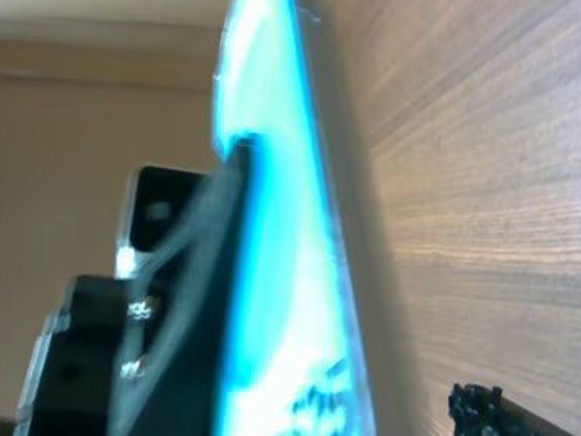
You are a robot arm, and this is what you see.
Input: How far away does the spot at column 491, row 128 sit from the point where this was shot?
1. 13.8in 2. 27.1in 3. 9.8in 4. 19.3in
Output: 1. 13.8in
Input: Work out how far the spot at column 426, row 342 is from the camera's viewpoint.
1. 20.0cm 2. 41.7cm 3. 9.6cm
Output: 2. 41.7cm
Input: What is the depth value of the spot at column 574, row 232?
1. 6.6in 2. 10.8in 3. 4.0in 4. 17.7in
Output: 2. 10.8in
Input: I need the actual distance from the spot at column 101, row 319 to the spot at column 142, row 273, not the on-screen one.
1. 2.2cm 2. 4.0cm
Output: 1. 2.2cm
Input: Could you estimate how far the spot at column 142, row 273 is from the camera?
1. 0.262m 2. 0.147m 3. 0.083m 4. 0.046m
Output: 2. 0.147m
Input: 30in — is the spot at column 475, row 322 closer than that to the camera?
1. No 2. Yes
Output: 2. Yes
